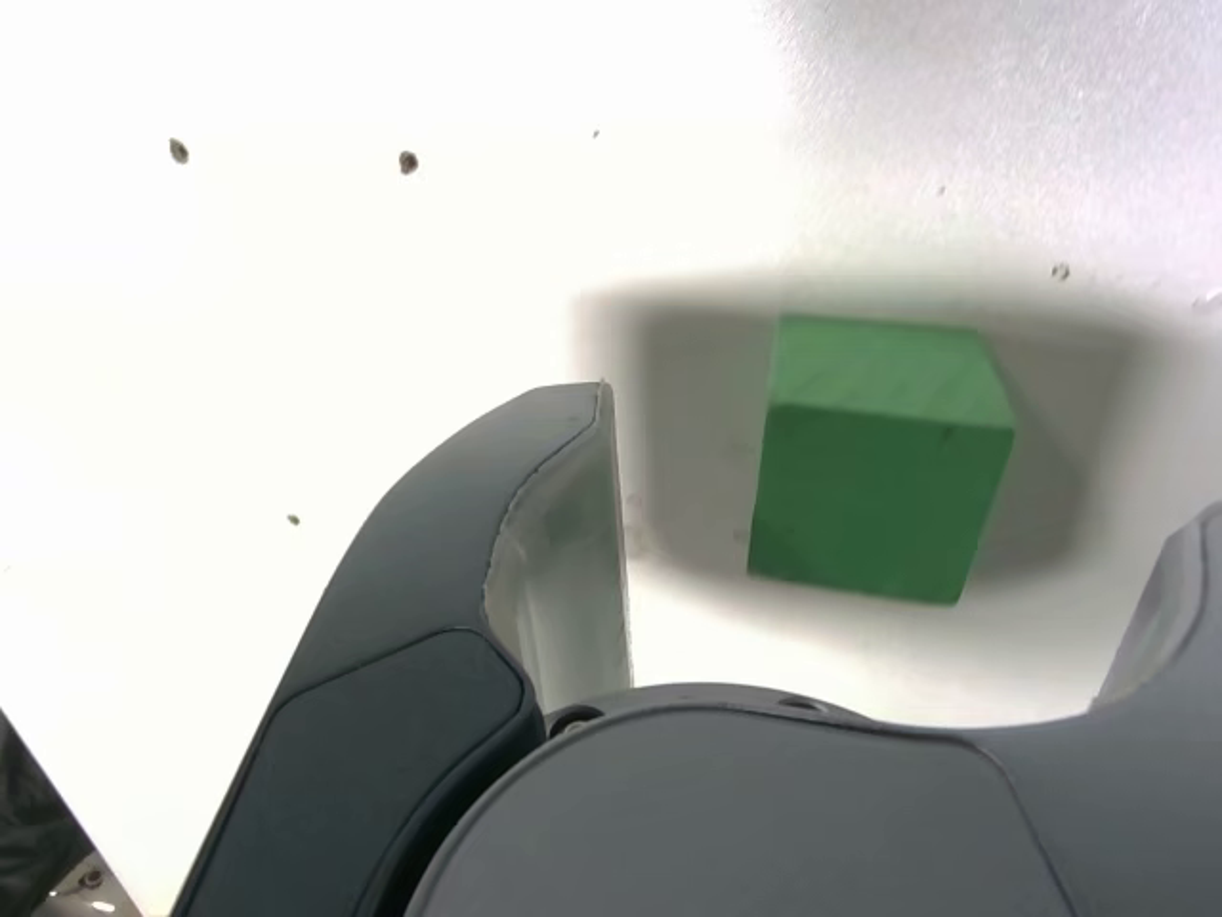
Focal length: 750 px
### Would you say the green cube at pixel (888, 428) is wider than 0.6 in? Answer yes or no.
Yes.

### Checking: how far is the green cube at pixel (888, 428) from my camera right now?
12.3 cm.

